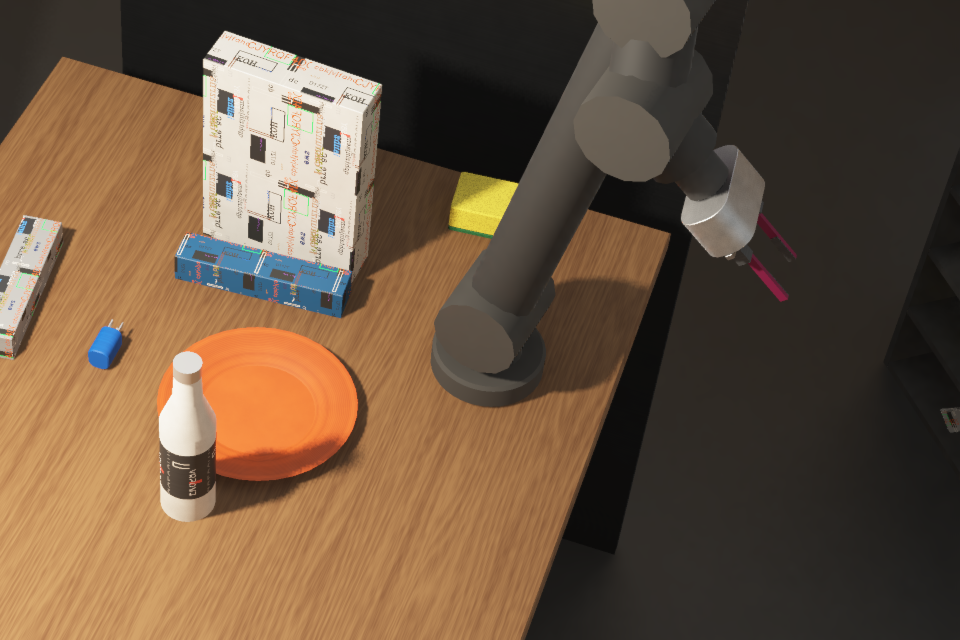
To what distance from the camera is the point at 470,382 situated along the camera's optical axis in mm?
2509

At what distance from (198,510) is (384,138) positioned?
2.842 feet

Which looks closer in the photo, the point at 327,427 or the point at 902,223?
the point at 327,427

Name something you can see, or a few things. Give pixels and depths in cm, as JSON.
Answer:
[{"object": "box", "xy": [288, 153], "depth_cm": 251.8}, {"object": "bottle", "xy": [187, 444], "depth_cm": 228.3}]

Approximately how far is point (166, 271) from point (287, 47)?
0.517 metres

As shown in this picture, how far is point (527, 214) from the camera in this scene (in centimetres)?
232.2

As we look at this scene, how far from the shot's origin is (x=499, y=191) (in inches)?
106.95

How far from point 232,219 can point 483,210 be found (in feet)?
1.013

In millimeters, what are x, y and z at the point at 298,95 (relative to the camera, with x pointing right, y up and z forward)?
(-204, 252, 2448)

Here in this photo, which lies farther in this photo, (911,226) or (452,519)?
(911,226)

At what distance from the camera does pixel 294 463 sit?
2.433m

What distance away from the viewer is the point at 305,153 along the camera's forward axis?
250.8 cm

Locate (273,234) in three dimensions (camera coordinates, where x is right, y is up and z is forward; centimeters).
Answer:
(-24.8, 10.3, 262.5)

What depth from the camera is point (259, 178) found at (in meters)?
2.566

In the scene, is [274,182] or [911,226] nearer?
[274,182]

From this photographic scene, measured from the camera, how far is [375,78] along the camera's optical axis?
9.870ft

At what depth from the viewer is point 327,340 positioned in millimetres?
2578

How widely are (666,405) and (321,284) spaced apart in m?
1.351
